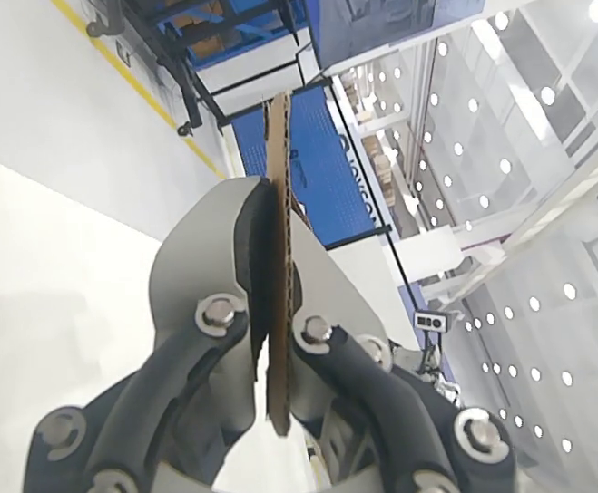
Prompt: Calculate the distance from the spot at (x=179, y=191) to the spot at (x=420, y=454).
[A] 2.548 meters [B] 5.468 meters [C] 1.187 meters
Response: A

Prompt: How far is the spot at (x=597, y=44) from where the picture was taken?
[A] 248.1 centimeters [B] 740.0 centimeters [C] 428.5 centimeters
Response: C

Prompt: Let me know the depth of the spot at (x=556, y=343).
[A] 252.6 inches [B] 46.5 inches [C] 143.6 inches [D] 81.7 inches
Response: A

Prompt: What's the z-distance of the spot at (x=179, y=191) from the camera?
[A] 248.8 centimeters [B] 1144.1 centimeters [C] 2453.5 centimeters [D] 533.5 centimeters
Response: A

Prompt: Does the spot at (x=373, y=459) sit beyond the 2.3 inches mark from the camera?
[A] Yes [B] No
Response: A

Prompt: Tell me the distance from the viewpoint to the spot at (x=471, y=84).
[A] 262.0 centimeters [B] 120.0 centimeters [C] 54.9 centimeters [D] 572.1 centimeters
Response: D

